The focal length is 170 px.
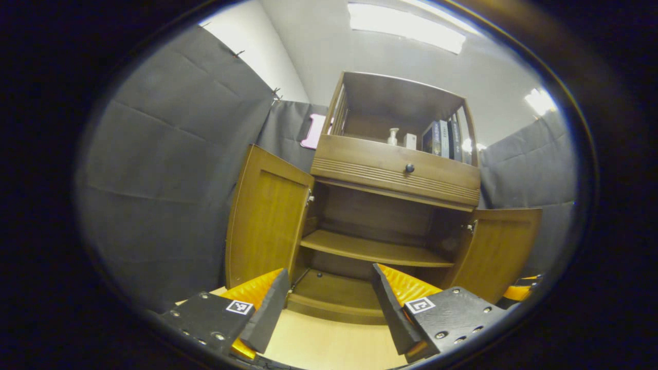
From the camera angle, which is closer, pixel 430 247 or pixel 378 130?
pixel 430 247

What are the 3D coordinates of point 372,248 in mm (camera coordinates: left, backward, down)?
(-168, -553, 259)

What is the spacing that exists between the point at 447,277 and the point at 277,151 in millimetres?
1275

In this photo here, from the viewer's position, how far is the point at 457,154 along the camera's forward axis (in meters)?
0.54

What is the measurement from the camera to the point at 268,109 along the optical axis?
3.817 ft

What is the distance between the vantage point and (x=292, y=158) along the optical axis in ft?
3.69

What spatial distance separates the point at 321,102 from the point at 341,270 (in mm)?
2514

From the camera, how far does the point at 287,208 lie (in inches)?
16.03

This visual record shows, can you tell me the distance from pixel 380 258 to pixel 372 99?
873 millimetres

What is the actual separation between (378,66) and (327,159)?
182.3 centimetres

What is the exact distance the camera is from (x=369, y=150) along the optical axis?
492 mm

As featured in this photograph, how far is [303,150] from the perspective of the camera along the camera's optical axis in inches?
45.01

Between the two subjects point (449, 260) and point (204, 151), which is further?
point (204, 151)

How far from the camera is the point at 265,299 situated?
8.1 cm

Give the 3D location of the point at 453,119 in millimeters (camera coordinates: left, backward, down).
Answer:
(-635, -575, -389)

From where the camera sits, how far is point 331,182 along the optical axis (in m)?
0.50

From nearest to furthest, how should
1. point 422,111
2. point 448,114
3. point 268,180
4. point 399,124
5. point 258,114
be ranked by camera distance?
point 268,180 → point 448,114 → point 422,111 → point 399,124 → point 258,114
